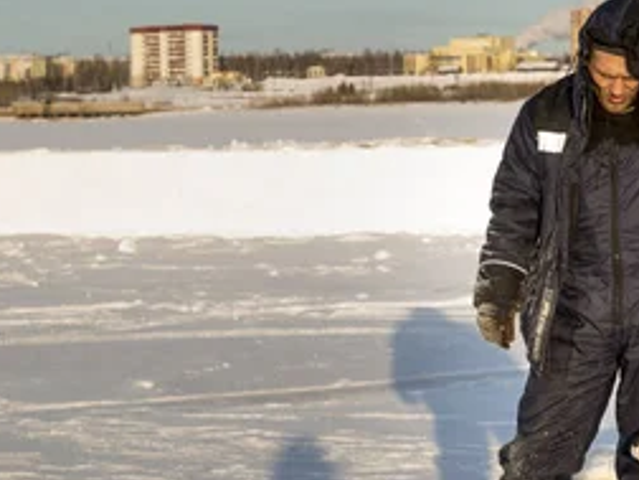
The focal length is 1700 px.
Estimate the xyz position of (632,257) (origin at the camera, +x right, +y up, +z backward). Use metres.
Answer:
(0.78, -0.04, -4.20)

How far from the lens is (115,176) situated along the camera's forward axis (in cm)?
1808

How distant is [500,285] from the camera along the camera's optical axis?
426cm

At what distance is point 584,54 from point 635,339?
72 centimetres

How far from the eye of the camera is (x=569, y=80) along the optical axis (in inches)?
168

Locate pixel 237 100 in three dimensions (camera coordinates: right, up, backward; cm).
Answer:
(-341, 579, -7081)

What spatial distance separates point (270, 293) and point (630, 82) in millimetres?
8218

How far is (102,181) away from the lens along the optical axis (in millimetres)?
17944

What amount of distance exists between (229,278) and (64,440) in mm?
6276

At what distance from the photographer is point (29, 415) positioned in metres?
7.63

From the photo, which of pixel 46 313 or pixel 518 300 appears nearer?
pixel 518 300

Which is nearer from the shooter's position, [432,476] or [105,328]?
[432,476]

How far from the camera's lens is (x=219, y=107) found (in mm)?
60827

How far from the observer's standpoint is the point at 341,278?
43.4ft

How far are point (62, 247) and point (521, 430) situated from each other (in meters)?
11.7

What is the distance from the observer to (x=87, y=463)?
650 cm

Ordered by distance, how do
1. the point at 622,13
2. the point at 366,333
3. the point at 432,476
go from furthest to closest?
1. the point at 366,333
2. the point at 432,476
3. the point at 622,13

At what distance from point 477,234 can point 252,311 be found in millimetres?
5984

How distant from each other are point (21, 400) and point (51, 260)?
22.0 ft

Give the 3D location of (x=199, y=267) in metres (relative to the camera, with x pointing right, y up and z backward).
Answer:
(-0.98, -0.23, -13.98)

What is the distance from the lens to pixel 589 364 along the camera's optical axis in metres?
4.25

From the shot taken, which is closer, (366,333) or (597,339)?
(597,339)

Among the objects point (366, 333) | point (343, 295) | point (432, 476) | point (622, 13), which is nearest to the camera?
point (622, 13)
